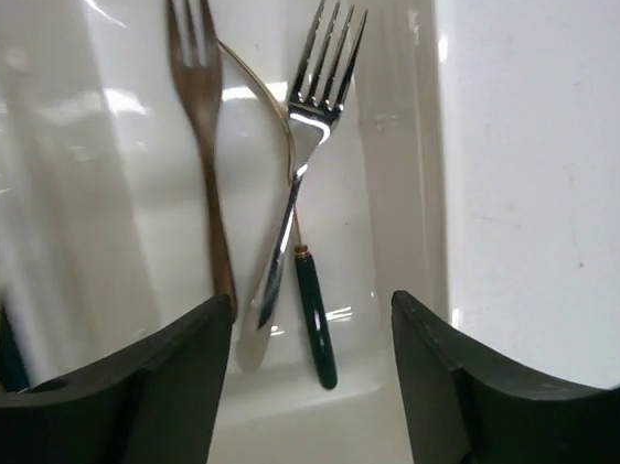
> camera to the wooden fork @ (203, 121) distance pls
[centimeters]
21.7 centimeters
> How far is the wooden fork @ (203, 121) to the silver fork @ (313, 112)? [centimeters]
5.4 centimeters
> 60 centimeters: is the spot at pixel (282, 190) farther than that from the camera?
nope
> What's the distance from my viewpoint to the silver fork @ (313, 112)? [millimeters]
217 millimeters
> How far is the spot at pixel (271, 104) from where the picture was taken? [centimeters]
22.1 centimeters
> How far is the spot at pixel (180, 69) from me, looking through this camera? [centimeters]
21.0 centimeters
